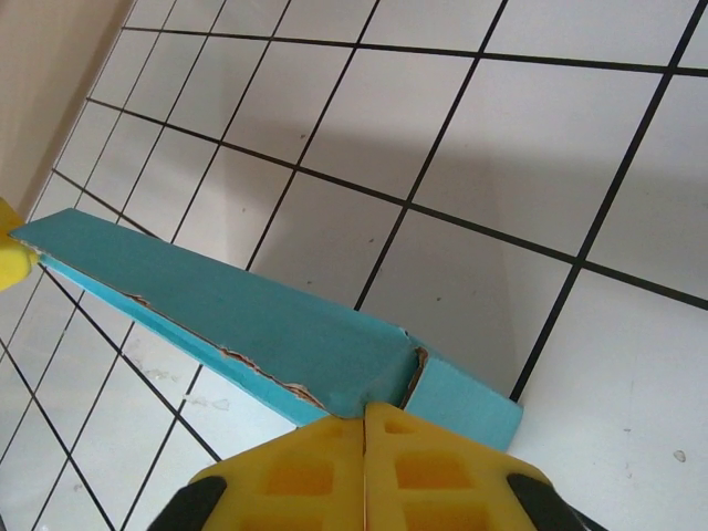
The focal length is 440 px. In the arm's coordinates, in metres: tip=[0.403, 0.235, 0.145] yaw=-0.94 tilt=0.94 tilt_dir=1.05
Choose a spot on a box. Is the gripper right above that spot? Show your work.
Box: at (243, 315)
Where the gripper would land: (491, 432)
Gap right in the image ≈ -0.041 m
Gap up in the image ≈ 0.032 m
Image right, in the arm's axes = (cos(yaw), sin(yaw)) = (cos(-0.94), sin(-0.94)) = (0.590, -0.808)
Image up, in the arm's axes = (-sin(yaw), cos(yaw)) = (0.808, 0.590)
Move = gap right × image right + gap up × image up = -0.041 × (0.590, -0.808) + 0.032 × (0.808, 0.590) = (0.002, 0.052) m
Target = tip + move = (0.403, 0.235) + (0.002, 0.052) = (0.405, 0.287) m
Length of the move = √(0.002² + 0.052²) = 0.052 m
Lined up (within 0.02 m)? 0.052 ≥ 0.02, so no
